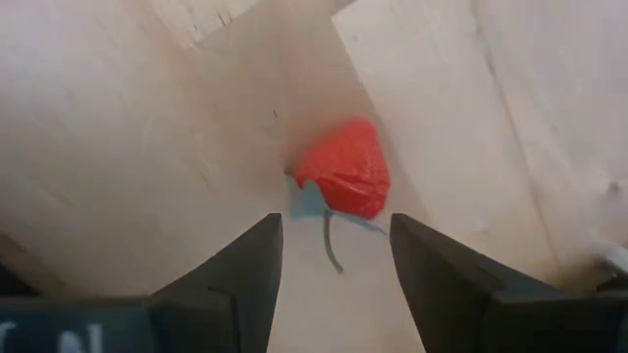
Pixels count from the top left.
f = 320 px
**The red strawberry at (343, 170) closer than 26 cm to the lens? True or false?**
true

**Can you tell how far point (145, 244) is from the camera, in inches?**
5.2 in

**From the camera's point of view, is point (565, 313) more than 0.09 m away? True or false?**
false

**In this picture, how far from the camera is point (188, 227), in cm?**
13.2 cm

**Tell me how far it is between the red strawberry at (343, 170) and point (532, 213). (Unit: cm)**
11.1 cm

